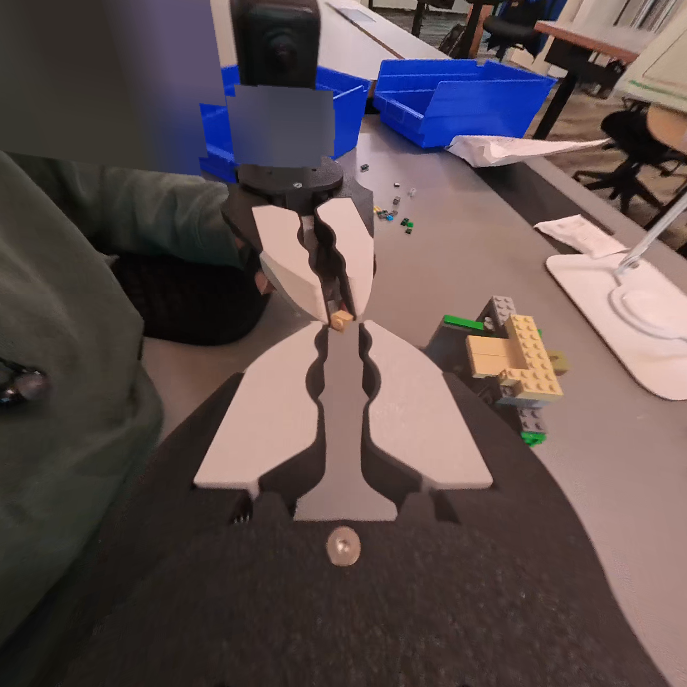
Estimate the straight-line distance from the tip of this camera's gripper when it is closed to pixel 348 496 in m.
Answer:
0.150

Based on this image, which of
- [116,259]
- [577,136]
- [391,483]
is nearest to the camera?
[391,483]

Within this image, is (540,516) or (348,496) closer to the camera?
(540,516)

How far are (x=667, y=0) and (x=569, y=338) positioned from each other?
556.6 cm

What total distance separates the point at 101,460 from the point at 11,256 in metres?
0.143

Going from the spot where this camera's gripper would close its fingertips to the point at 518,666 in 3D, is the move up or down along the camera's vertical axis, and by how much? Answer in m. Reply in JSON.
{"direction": "down", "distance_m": 0.051}

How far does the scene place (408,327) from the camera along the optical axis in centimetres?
32.6

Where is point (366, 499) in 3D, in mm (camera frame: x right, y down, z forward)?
(18, 121, 223)

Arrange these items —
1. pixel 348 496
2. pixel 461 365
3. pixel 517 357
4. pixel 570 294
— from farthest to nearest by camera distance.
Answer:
pixel 570 294
pixel 461 365
pixel 348 496
pixel 517 357

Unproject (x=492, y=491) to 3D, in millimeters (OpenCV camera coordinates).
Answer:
(32, 32, 62)

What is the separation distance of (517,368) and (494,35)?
4449 millimetres

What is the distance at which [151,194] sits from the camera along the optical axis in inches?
10.91

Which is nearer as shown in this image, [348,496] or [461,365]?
[348,496]

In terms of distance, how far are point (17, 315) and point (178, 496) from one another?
0.615ft

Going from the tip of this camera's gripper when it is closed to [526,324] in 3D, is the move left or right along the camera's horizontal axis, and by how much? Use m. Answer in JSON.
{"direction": "right", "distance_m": 0.133}

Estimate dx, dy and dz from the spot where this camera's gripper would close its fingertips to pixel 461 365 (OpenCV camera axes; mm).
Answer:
(112, 30, 132)

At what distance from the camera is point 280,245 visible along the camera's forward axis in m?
0.162

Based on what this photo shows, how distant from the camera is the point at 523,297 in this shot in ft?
1.209

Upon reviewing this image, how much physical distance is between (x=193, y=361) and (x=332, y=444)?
0.157 metres

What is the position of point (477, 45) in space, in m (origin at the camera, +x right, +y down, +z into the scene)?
(1.574, -3.498, 3.385)

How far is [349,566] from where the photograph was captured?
47mm

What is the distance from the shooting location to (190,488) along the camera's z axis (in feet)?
0.203

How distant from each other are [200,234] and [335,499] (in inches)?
10.54

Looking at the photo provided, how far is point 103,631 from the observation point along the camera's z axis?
0.133ft

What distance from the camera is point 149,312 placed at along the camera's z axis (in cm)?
28.7

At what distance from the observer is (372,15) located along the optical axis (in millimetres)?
1143
